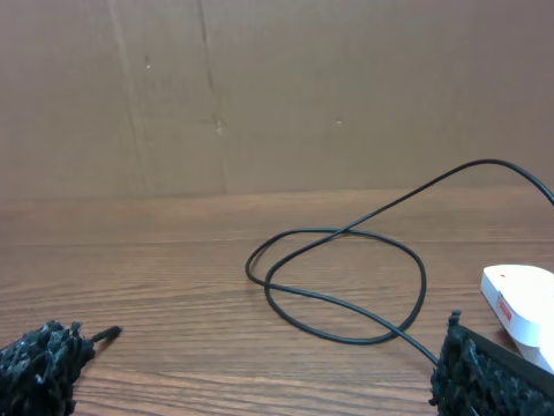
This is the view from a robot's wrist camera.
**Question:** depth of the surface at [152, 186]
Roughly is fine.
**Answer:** Looks like 67 centimeters.

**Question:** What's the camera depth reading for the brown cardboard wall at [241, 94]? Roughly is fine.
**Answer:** It's 59 centimeters away.

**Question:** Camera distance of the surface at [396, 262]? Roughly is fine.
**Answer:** That's 44 centimeters.

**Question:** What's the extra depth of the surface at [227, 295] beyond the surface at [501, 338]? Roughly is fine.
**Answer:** By about 8 centimeters.

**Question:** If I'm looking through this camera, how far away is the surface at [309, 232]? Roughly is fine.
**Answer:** The surface at [309, 232] sits about 51 centimeters away.

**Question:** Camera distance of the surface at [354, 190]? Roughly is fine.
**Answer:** Depth: 63 centimeters.

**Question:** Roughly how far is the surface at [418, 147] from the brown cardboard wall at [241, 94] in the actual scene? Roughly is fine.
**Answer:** Approximately 29 centimeters.

